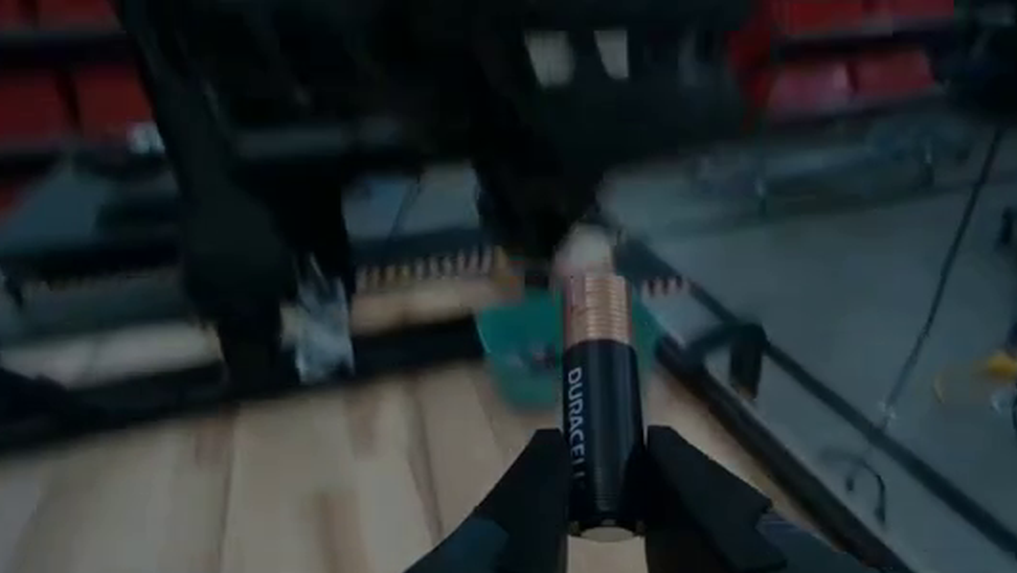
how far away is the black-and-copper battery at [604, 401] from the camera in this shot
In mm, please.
103 mm
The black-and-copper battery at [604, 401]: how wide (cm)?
1.3 cm
